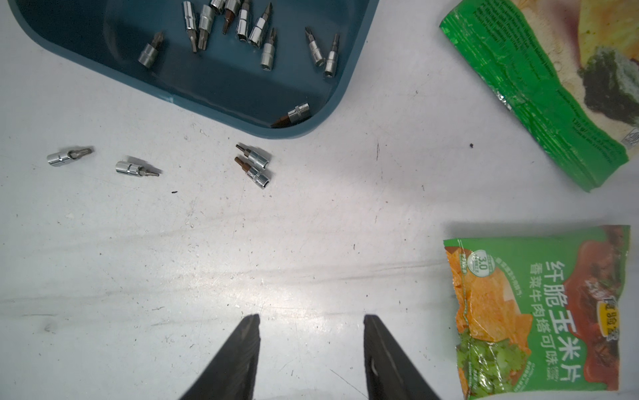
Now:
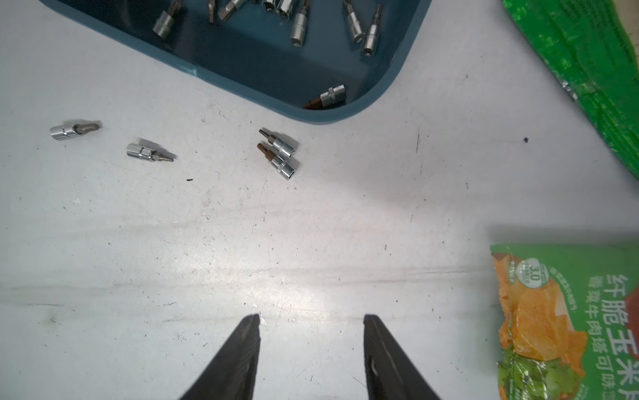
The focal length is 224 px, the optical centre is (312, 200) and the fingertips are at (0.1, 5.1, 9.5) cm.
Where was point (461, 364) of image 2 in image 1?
[429, 352]
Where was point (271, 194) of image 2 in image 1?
[249, 202]
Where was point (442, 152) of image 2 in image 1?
[399, 159]
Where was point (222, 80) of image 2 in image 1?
[196, 106]
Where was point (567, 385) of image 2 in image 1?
[516, 363]
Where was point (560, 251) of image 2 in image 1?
[505, 242]
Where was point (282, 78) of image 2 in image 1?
[254, 99]
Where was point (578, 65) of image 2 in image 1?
[508, 80]
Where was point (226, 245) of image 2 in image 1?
[209, 250]
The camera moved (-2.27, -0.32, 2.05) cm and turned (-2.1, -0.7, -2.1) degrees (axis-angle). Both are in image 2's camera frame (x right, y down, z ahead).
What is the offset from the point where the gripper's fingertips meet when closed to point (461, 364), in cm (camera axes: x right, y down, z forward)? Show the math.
In image 1: (429, 352)
Lens distortion: small
Corrected for the turn = (429, 352) rotated by (2.1, 0.7, 2.1) degrees = (424, 345)
Parallax in x = 424 - 461 = -37 px
Pixels from centre = 424 - 312 = 112 px
Depth = (focal length * move right - pixels from centre * move ahead) / parallax = (224 * (-2.27) - 112 * 2.05) / (-37) = (-508.48 - 229.6) / (-37) = -738.08 / (-37) = 19.9 cm
Right of the camera ≈ 13.3 cm
Down from the camera ≈ 13.6 cm
Offset = (right, down, depth) - fingertips = (13.3, 13.6, 19.9) - (0.1, 5.1, 9.5) = (13.2, 8.5, 10.4) cm
Is that point where the fingertips would close? no
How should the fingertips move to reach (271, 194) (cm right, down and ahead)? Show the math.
In image 1: (249, 202)
Lens distortion: small
Corrected for the turn = (249, 202) rotated by (2.1, 0.7, 2.1) degrees = (252, 192)
Parallax in x = 252 - 271 = -19 px
Pixels from centre = 252 - 312 = -60 px
Depth = (focal length * move right - pixels from centre * move ahead) / parallax = (224 * (-2.27) - (-60) * 2.05) / (-19) = (-508.48 - (-123)) / (-19) = -385.48 / (-19) = 20.3 cm
Right of the camera = (x - centre x) * depth / focal length = (271 - 312) * 20.3 / 224 = -3.7 cm
Down from the camera = (y - centre y) * depth / focal length = (194 - 200) * 20.3 / 224 = -0.5 cm
Offset = (right, down, depth) - fingertips = (-3.7, -0.5, 20.3) - (0.1, 5.1, 9.5) = (-3.8, -5.6, 10.8) cm
Is that point where the fingertips would close? no
